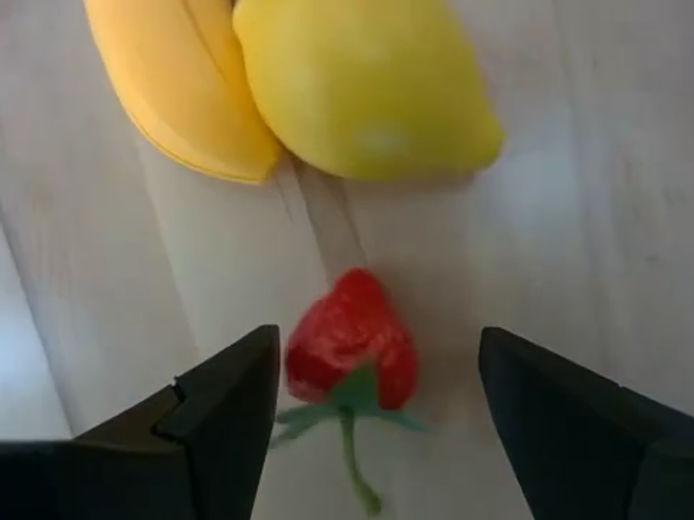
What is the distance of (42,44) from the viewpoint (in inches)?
5.50

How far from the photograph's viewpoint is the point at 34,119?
141 millimetres

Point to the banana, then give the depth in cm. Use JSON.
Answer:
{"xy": [177, 78], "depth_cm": 10.3}

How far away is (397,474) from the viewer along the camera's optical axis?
0.12m

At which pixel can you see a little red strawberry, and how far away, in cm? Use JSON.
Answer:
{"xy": [352, 351], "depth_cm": 10.7}

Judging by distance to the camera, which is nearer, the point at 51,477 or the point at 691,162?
the point at 51,477

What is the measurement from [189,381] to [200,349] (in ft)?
0.20

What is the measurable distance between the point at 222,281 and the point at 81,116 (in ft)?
0.22

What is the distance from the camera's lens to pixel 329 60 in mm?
90

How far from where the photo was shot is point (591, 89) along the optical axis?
11.4 centimetres

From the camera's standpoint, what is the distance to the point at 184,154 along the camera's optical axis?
0.11 m

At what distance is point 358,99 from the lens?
0.09 m

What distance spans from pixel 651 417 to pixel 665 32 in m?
0.09

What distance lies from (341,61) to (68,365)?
0.12 meters

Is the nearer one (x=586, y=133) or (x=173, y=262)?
(x=586, y=133)

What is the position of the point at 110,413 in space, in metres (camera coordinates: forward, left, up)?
(0.140, 0.072, -0.047)

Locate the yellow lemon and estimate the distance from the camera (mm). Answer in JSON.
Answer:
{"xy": [367, 86], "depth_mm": 90}

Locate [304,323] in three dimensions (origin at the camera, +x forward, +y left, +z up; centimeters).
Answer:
(11.4, 1.0, -1.6)

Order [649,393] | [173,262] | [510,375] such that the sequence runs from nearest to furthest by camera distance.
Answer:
1. [510,375]
2. [649,393]
3. [173,262]

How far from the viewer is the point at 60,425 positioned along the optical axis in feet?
0.47
